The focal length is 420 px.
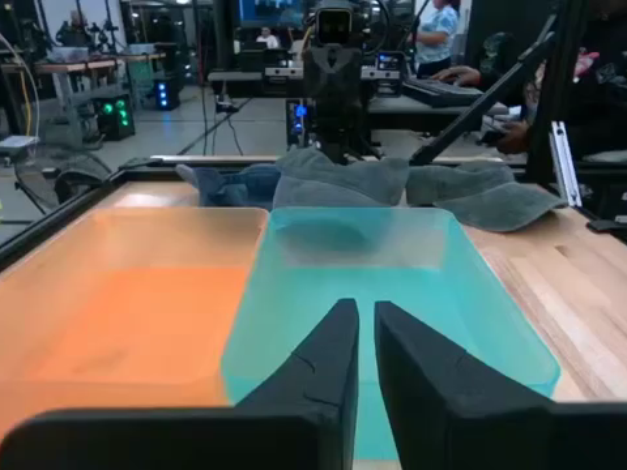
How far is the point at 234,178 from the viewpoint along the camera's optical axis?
63.2 centimetres

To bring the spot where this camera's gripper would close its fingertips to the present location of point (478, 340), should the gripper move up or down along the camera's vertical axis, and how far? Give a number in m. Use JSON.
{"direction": "down", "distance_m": 0.066}

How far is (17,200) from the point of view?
2.889 m

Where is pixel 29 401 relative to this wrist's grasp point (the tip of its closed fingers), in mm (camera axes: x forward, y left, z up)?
(138, 178, -77)

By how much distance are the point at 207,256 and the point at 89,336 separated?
0.145 metres

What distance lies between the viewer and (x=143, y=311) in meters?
0.400

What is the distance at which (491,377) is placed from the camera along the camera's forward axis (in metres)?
0.064

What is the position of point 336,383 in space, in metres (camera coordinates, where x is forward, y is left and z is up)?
(0.064, -0.004, -0.023)

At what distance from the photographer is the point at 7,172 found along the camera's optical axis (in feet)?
11.027

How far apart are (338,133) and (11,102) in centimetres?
401.5

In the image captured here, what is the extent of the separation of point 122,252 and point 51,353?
0.489 ft

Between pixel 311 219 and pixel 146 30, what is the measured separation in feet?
15.027

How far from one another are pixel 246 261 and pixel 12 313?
0.718ft

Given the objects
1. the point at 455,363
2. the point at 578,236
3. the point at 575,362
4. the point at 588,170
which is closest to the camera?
the point at 455,363

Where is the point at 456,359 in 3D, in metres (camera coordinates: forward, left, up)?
(0.071, -0.024, -0.021)

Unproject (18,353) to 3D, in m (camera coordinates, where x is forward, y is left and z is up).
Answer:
(0.325, 0.226, -0.091)

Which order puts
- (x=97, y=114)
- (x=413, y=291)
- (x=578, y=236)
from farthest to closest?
(x=97, y=114) > (x=578, y=236) > (x=413, y=291)

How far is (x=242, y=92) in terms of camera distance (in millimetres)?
1187

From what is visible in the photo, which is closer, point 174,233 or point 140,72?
point 174,233

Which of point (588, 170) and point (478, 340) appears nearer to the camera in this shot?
point (478, 340)

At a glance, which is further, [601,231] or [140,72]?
[140,72]

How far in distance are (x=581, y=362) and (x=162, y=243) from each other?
41.5 centimetres

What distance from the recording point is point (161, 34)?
4.285 meters

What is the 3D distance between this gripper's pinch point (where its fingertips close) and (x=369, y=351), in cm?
24.9

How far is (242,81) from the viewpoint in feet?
3.812

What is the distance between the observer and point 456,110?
1073mm

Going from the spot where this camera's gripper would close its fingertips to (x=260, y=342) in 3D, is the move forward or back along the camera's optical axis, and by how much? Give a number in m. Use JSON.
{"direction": "forward", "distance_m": 0.224}
